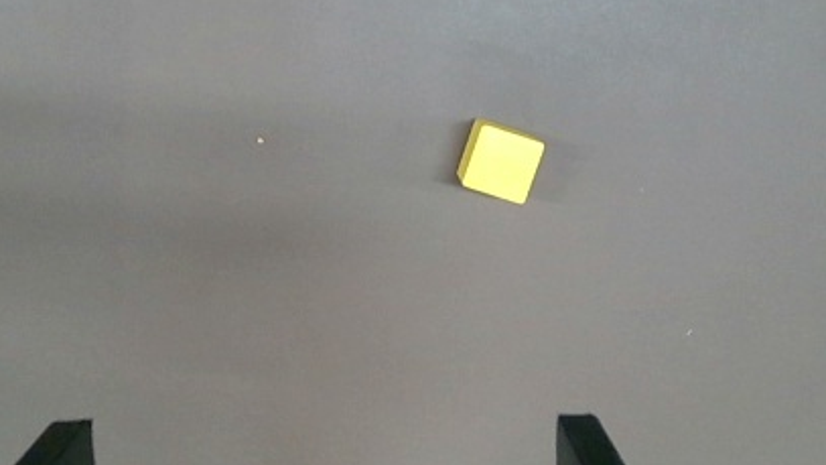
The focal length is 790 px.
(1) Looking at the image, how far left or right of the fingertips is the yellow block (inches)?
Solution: Right: 4.3 inches.
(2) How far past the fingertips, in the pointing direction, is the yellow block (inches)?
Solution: About 17.0 inches.
